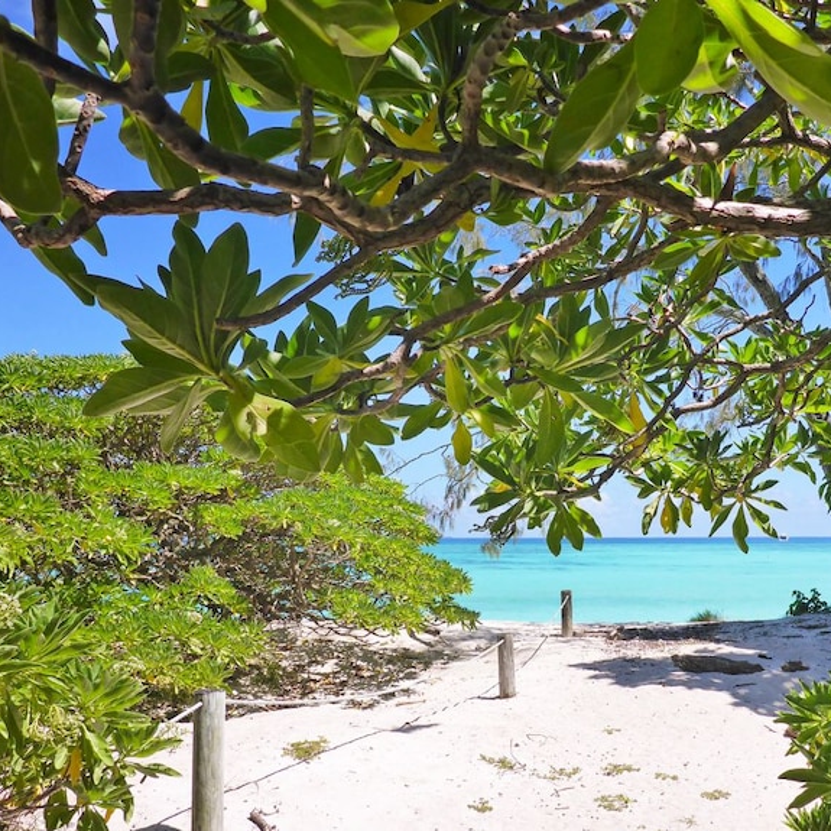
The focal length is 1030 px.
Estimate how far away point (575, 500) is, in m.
1.486
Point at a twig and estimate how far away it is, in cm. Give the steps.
Pixel: (81, 133)
Opposite edges: (68, 174), (94, 93)
Apparent size = sqrt((94 - 68)^2 + (174 - 93)^2) = 85 px
Physical size: about 8.6 cm
Depth = focal length * physical size / apparent size = 1030 * 8.6 / 85 = 104.2 cm
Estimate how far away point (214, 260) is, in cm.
105.3
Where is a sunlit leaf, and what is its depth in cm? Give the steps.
Pixel: (19, 138)
Opposite edges: (5, 51), (32, 213)
Apparent size = sqrt((32 - 5)^2 + (213 - 51)^2) = 164 px
Physical size: about 15.8 cm
Depth = focal length * physical size / apparent size = 1030 * 15.8 / 164 = 99.2 cm
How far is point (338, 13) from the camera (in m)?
0.960
